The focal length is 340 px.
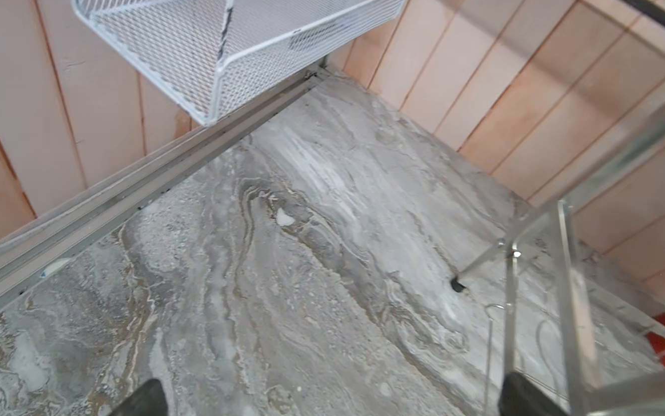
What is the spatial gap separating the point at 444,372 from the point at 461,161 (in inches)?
12.60

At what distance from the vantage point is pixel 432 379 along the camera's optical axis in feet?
1.030

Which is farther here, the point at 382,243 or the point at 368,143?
the point at 368,143

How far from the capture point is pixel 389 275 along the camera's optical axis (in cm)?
36.4

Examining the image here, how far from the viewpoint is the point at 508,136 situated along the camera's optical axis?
527mm

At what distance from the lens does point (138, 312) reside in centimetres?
26.3

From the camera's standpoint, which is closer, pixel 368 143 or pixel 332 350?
pixel 332 350

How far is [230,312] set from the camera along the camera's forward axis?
0.940 ft

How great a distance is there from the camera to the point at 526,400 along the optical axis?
0.269ft

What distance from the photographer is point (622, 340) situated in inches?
17.05

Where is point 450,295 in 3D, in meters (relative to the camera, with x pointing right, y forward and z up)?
(0.131, 0.377, -0.092)

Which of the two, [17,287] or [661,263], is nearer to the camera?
[17,287]

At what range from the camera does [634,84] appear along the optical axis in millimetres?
426

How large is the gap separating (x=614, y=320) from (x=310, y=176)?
440mm

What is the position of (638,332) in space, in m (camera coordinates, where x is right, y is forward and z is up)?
(0.409, 0.452, -0.154)

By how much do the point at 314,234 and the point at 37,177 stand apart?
0.831 feet

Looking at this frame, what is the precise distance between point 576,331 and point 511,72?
1.295 feet

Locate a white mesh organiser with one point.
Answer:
(226, 23)
